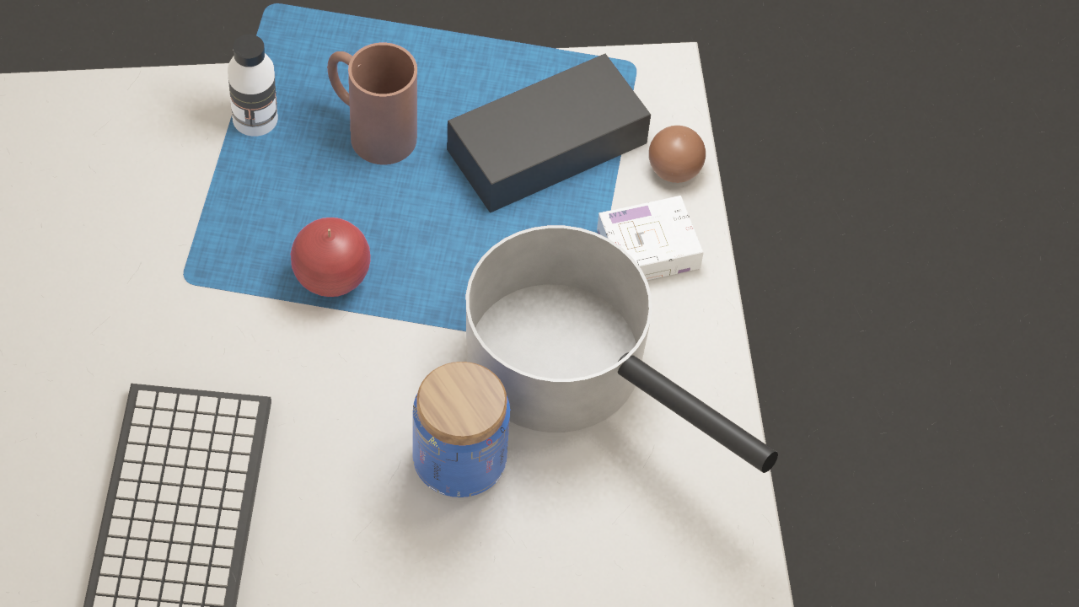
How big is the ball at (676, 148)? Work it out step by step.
Real size ≈ 5.6 cm
Edge pixels: (676, 125), (676, 182)
Size in pixels = 182 - 125 = 57 px
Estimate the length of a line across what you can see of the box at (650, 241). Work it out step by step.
Real size ≈ 7.5 cm
Edge pixels: (642, 204), (658, 277)
Size in pixels = √((658 - 642)² + (277 - 204)²) = 75 px
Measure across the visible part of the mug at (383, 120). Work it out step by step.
Real size ≈ 12.1 cm
Edge pixels: (367, 45), (392, 162)
Size in pixels = √((392 - 367)² + (162 - 45)²) = 120 px
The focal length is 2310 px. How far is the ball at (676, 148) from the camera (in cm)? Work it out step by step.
Distance = focal length × real size / size in pixels = 2310 × 5.6 / 57 = 226.9 cm
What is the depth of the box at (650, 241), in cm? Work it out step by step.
Distance = focal length × real size / size in pixels = 2310 × 7.5 / 75 = 231.0 cm
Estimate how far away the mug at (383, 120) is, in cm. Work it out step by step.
Distance = focal length × real size / size in pixels = 2310 × 12.1 / 120 = 232.9 cm
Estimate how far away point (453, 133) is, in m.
2.27
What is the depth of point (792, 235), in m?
3.04
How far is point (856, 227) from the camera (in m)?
3.06
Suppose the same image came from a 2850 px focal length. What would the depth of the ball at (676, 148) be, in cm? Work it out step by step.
Distance = focal length × real size / size in pixels = 2850 × 5.6 / 57 = 280.0 cm
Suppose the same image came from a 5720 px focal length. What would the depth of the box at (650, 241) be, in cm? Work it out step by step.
Distance = focal length × real size / size in pixels = 5720 × 7.5 / 75 = 572.0 cm
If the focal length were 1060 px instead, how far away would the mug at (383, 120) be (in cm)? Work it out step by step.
Distance = focal length × real size / size in pixels = 1060 × 12.1 / 120 = 106.9 cm
